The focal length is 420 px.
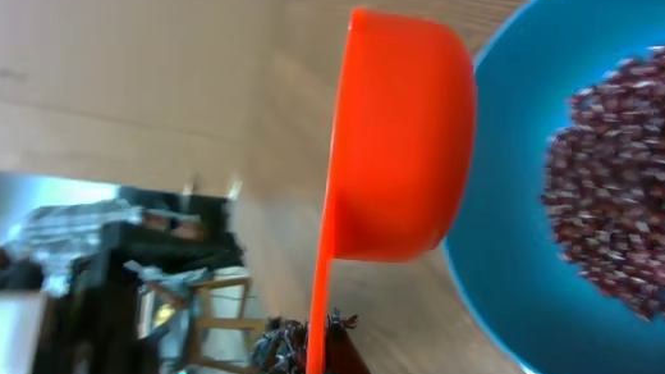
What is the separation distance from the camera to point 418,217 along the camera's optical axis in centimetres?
9.8

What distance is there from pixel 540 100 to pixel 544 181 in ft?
0.145

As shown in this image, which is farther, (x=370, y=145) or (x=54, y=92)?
(x=54, y=92)

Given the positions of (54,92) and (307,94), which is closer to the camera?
(307,94)

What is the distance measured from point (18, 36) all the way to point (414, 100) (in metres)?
0.869

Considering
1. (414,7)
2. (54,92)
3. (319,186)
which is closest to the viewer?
(414,7)

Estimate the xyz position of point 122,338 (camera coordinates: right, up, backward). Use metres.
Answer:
(-0.132, -0.095, -0.254)

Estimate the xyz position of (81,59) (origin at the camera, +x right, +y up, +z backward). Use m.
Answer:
(-0.469, 0.237, -0.760)

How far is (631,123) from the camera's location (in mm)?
188

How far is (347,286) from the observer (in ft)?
1.635

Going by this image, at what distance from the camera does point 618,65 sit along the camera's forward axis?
203mm

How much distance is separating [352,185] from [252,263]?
771mm

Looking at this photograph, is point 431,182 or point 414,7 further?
point 414,7

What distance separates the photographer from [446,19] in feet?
1.294

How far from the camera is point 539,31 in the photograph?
0.196 metres

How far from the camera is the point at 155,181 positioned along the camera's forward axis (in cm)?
93.5

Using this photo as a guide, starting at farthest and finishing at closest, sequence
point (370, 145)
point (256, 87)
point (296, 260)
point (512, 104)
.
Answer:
1. point (256, 87)
2. point (296, 260)
3. point (512, 104)
4. point (370, 145)

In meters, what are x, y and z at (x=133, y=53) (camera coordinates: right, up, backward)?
(-0.382, 0.256, -0.786)

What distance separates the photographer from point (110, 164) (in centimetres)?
87.9

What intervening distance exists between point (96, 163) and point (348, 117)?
36.32 inches

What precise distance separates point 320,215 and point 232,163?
47.3 centimetres

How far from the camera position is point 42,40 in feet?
2.371

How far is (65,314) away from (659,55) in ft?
1.084
